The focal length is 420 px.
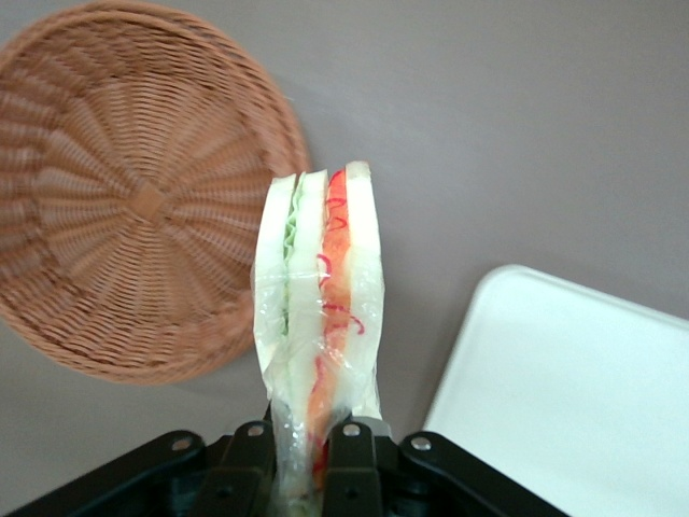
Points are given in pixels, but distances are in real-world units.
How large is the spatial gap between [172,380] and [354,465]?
28.6 cm

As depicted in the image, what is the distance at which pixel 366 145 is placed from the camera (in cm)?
36.1

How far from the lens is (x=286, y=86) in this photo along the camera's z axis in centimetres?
35.7

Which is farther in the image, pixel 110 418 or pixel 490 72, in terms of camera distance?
pixel 110 418

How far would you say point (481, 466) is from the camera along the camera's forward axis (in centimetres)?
10.0

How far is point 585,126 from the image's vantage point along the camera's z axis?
1.148ft

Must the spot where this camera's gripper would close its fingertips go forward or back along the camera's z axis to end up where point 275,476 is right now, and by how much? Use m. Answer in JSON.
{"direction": "back", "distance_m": 0.048}

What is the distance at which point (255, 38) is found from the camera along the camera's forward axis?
13.92 inches

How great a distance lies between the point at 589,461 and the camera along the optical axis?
38.3cm

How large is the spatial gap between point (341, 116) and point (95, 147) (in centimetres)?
21.5

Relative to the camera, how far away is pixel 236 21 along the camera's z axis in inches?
13.88

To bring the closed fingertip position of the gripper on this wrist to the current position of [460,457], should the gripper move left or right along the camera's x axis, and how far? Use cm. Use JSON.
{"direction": "right", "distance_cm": 4.0}

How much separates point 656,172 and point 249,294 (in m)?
0.360

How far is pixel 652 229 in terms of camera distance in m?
0.357

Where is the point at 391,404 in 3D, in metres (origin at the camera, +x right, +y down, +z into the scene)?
(0.041, 0.131, 0.388)

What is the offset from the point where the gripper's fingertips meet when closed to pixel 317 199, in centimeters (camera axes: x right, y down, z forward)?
(0.0, -7.8, 0.3)

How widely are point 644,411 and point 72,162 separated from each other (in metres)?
0.555

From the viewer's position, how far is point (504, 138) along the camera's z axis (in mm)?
354

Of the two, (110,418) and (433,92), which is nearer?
(433,92)

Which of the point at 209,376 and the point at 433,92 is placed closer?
the point at 433,92

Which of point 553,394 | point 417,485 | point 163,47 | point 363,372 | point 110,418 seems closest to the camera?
point 417,485

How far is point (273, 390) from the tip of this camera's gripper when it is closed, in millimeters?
36

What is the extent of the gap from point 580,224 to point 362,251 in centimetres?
29.0

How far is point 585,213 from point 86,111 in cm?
43.8

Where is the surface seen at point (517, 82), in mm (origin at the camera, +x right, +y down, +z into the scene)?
(142, -152, 348)

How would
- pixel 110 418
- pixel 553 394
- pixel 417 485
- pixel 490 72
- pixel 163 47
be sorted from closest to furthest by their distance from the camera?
1. pixel 417 485
2. pixel 163 47
3. pixel 490 72
4. pixel 553 394
5. pixel 110 418

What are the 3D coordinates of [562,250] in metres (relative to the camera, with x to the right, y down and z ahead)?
(0.188, -0.012, 0.363)
